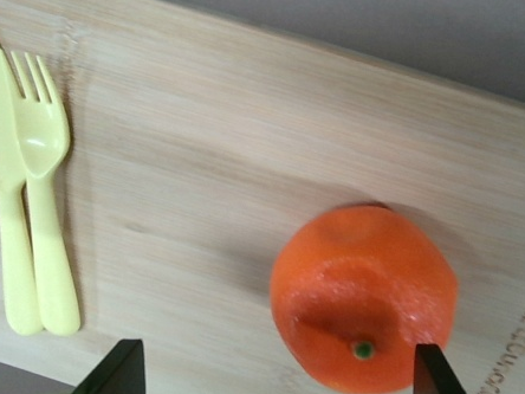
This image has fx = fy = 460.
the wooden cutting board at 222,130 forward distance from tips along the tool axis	1.6 in.
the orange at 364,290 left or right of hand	Right.
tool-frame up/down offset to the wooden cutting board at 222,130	Up 3.4 in.
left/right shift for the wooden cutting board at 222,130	Left 1.1 in.
